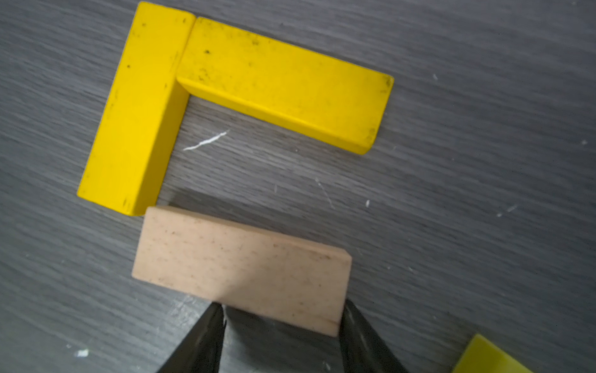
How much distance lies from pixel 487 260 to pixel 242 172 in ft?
0.370

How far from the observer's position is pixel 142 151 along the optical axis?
90 mm

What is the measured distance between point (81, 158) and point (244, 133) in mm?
90

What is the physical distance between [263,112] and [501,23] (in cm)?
11.4

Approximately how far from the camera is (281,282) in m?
0.085

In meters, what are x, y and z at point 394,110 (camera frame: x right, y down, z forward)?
(0.044, -0.032, 0.102)

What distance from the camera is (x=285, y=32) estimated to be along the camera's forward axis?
0.352ft

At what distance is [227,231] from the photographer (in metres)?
0.087

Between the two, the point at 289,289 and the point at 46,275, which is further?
the point at 46,275

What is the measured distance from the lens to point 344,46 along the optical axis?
0.346ft

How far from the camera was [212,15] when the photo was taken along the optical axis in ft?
0.362

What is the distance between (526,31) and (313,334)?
158mm

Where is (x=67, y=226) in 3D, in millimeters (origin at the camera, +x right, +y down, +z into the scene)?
(-121, 20, 106)

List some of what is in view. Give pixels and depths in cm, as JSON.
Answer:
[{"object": "pale tan block", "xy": [241, 265], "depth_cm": 8.6}]

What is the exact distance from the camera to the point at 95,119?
0.109 meters

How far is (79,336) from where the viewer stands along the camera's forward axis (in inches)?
4.00
